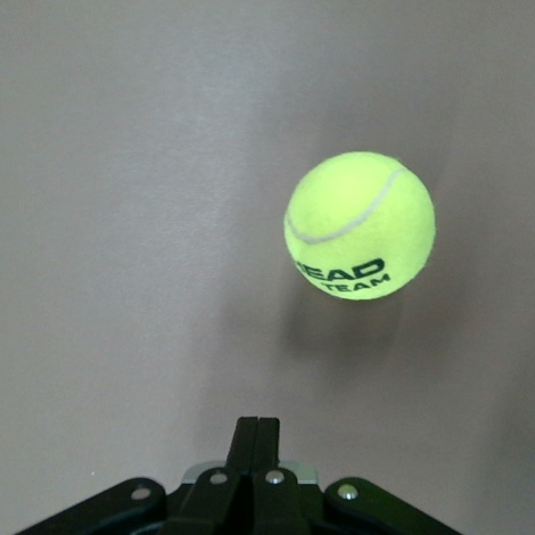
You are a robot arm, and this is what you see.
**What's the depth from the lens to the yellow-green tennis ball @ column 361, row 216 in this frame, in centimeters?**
17.3 centimeters.

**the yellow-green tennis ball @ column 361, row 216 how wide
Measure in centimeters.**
6.3 centimeters.

